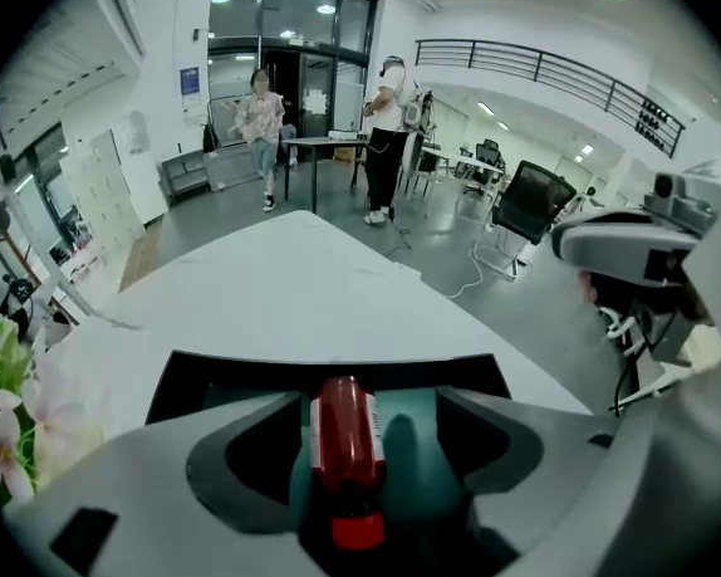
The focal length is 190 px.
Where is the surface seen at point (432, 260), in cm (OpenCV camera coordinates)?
(63.0, -24.7, 159.5)

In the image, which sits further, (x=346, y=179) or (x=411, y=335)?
(x=346, y=179)

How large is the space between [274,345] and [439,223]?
2377 mm

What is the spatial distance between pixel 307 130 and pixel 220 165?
212.8 centimetres

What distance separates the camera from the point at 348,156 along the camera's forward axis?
12.891 ft

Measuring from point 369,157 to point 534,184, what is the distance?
144.3 cm

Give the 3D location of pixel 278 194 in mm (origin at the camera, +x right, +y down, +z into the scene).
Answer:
(-1163, -1333, 2456)

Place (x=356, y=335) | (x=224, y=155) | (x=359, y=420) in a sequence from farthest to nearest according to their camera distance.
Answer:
(x=224, y=155), (x=356, y=335), (x=359, y=420)

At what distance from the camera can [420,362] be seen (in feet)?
0.39

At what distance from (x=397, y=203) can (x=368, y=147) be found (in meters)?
0.95

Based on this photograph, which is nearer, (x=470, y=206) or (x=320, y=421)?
(x=320, y=421)

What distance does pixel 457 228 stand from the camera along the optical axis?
2111mm

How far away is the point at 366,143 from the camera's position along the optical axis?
1.68m

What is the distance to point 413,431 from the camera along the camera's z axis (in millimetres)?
121

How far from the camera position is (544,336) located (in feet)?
3.55

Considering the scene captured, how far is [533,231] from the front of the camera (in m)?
1.25

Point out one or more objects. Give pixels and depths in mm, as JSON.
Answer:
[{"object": "small red bottle", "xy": [344, 445], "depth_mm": 84}, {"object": "box", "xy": [337, 365], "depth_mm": 115}]

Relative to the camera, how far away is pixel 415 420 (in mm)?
127
